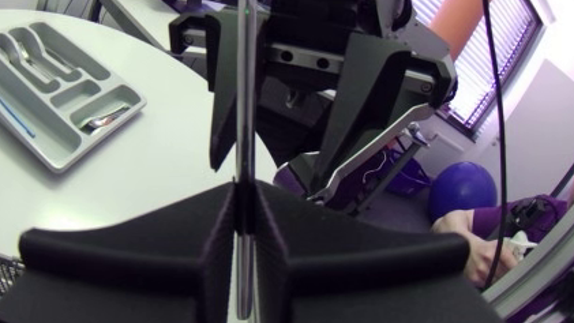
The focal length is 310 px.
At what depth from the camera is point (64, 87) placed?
436 millimetres

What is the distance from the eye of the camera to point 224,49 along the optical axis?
0.13 m

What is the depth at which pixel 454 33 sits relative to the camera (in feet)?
6.39

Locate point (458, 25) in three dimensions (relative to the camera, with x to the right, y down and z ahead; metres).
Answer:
(1.338, -0.940, 1.910)

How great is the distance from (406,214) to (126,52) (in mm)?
2520

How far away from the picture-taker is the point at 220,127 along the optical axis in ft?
0.38

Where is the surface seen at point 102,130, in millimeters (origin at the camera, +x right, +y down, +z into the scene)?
(-306, -43, 451)

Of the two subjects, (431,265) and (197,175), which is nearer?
(431,265)

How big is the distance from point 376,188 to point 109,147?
6.040 ft

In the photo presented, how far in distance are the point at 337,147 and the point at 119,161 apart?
18.34 inches

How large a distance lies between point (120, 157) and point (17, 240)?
244 millimetres

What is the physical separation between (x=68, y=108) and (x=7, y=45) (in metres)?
0.22

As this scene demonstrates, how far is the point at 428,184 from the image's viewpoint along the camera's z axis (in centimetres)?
278.3

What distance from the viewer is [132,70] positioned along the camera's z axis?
68.5cm

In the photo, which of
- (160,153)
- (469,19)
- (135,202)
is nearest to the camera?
(135,202)

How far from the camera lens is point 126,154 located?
0.49 meters

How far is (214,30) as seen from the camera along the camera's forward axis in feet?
0.47

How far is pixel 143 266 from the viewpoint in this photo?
3.9 cm

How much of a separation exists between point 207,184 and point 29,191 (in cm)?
31.9

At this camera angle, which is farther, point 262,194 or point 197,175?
point 197,175

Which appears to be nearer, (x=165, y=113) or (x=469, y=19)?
(x=165, y=113)

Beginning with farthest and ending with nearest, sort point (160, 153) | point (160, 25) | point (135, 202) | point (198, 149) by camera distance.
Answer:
point (160, 25) > point (198, 149) > point (160, 153) > point (135, 202)

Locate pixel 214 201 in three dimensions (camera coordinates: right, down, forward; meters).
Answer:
(-0.018, 0.010, 0.078)
